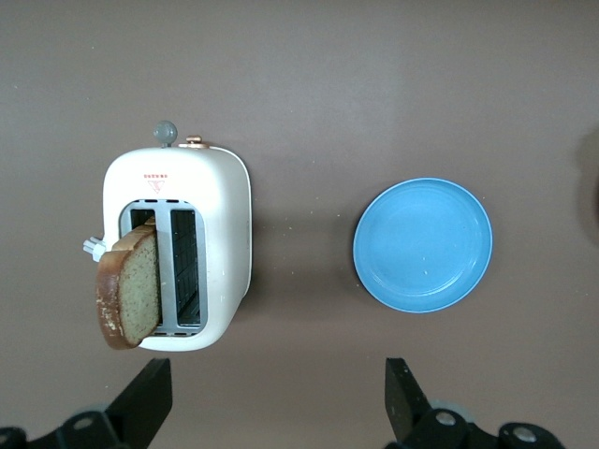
Operator: What's the actual width across the blue plate (cm)? Digits only.
Robot: 19.6
Operator: distance camera the bread slice
Answer in cm. Digits only.
Robot: 32.5
